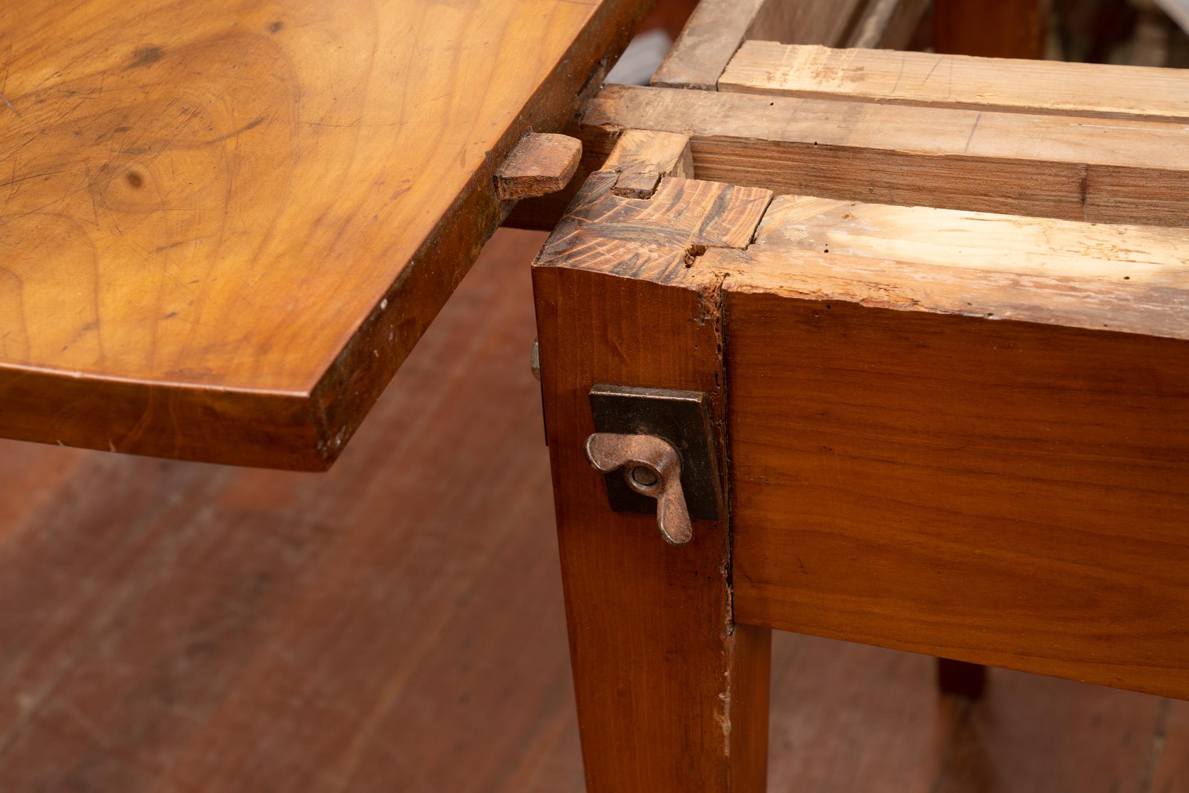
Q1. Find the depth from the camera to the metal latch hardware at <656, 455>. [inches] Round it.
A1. Approx. 24in

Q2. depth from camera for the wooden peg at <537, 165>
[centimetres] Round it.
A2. Approx. 61cm

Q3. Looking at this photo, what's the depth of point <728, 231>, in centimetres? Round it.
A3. Approx. 61cm

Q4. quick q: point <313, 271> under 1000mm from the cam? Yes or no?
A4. Yes

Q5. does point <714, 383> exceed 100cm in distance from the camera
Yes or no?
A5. No

